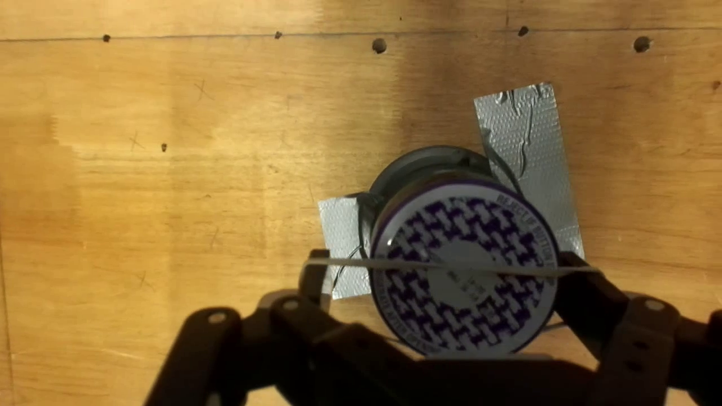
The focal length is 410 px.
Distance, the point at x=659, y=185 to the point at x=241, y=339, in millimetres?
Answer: 270 millimetres
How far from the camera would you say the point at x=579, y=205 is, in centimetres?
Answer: 26.9 centimetres
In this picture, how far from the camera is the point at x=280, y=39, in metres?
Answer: 0.283 metres
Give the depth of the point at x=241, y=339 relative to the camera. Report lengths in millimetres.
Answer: 109 millimetres
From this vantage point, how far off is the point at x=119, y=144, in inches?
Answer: 12.2 inches
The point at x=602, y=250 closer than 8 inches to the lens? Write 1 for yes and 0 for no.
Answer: 0
